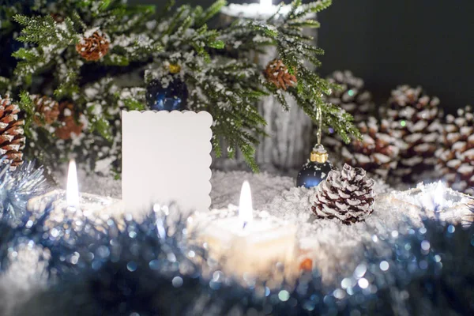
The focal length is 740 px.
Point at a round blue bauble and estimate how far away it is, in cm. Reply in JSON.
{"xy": [167, 95], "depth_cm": 63.1}
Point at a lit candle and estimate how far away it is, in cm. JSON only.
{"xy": [246, 238], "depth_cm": 49.3}
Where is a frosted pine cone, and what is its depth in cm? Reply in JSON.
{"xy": [414, 130], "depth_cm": 70.6}
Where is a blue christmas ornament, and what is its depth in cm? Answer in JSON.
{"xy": [314, 168], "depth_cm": 64.5}
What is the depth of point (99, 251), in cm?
46.5
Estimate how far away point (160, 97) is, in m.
0.632
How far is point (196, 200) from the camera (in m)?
0.607
